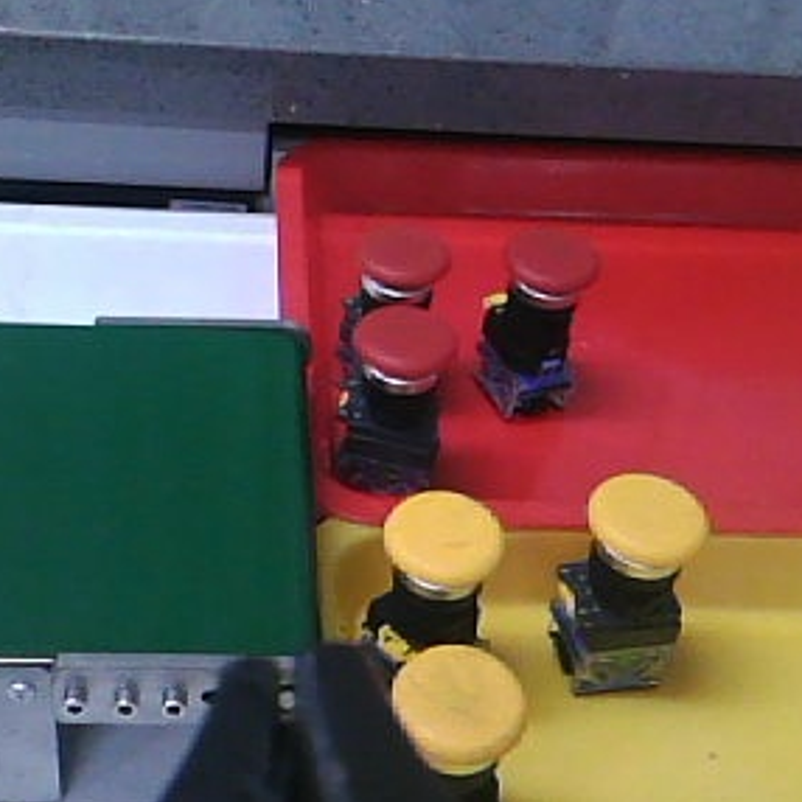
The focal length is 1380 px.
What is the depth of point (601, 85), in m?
0.628
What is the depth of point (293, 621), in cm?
40.9
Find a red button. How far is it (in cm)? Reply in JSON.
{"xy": [402, 343], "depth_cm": 49.5}
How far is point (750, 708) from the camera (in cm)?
47.6
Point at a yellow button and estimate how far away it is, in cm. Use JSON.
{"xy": [441, 539], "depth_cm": 42.7}
